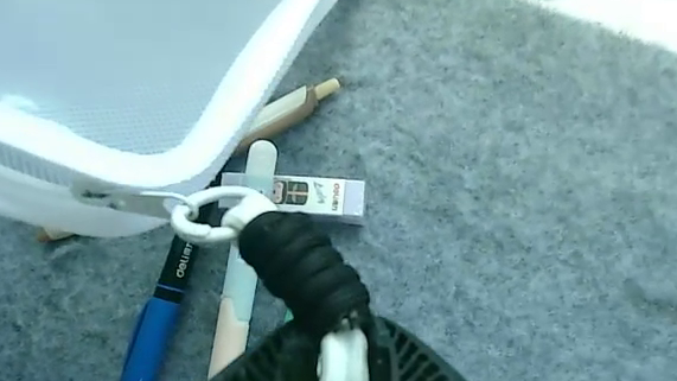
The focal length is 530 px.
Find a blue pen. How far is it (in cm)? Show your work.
Pixel: (159, 317)
Edges: (141, 314), (175, 326)
Size in the image = √((175 − 141)² + (326 − 314)²) = 36 px
Real size ≈ 1.4 cm
Depth = focal length × real size ÷ size in the image = 530 × 1.4 ÷ 36 = 20.6 cm
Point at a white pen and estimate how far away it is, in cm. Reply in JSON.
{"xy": [240, 281], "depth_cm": 20.4}
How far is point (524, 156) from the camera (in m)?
0.240
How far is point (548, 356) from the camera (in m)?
0.217
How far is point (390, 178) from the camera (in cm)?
23.7
